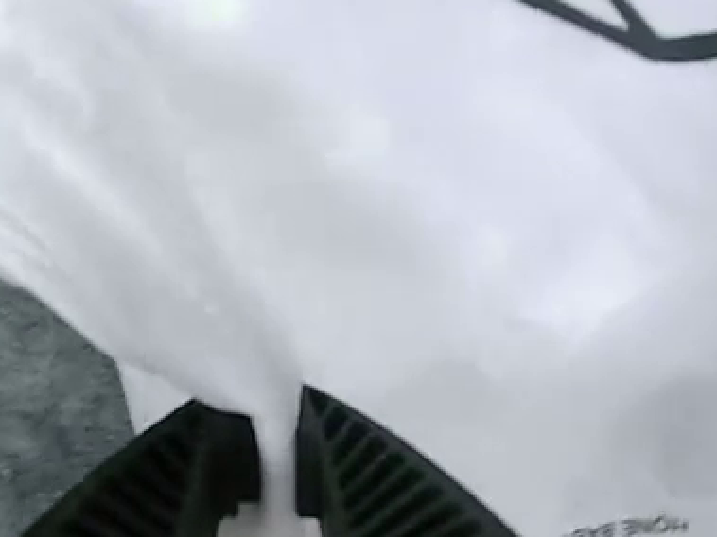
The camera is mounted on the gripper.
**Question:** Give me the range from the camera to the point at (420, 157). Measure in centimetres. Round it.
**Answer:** 16

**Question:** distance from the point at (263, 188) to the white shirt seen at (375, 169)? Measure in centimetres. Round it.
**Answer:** 2

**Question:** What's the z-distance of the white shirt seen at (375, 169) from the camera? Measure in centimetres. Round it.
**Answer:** 16

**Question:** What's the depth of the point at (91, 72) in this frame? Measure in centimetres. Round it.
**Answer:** 15

